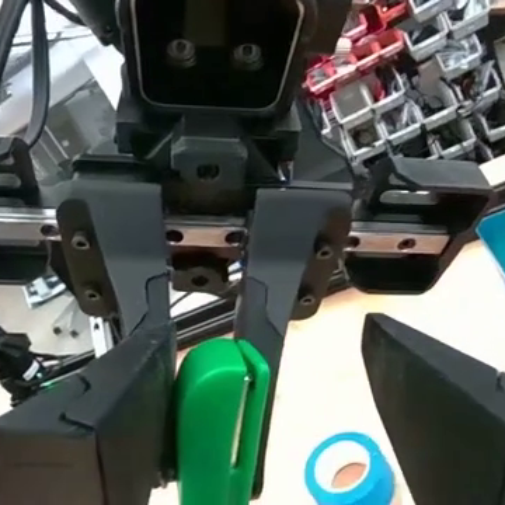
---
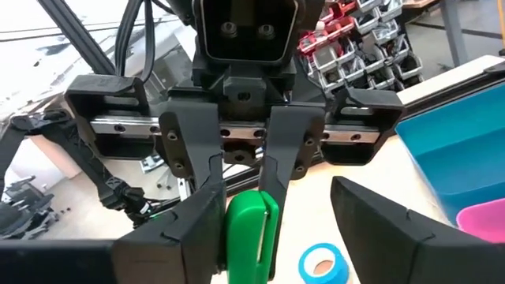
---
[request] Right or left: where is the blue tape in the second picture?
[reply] Right.
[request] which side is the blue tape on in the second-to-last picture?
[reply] Right.
